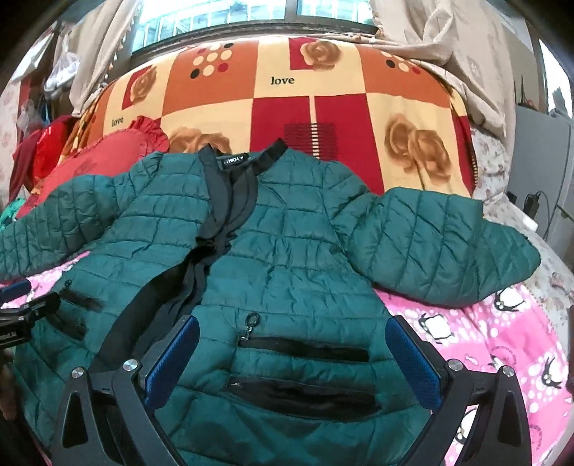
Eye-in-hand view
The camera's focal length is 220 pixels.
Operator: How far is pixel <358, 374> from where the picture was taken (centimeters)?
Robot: It's about 15 centimeters away.
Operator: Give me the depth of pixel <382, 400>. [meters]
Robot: Looks like 0.13 meters.
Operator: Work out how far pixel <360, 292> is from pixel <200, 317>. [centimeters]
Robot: It's about 17 centimeters.
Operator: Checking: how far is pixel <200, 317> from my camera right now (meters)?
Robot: Estimated at 0.18 meters.
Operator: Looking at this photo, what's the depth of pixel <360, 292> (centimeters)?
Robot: Approximately 25 centimeters.
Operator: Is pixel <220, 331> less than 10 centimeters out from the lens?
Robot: No
